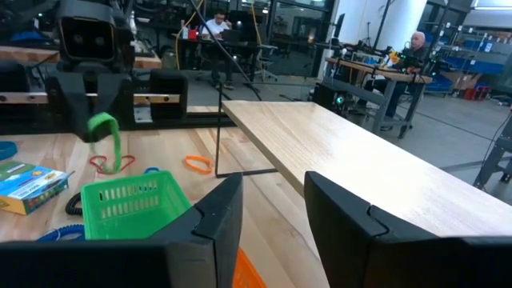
**Question:** Taking max over x of the image's centre point and the green tray at [139, 206], which would be picked, the centre or the object? Answer in JSON.
**Answer:** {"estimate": "the centre"}

**Question:** Which vertical edge of the picture, right or left, is furthest from the green tray at [139, 206]? Answer in JSON.
**Answer:** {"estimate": "right"}

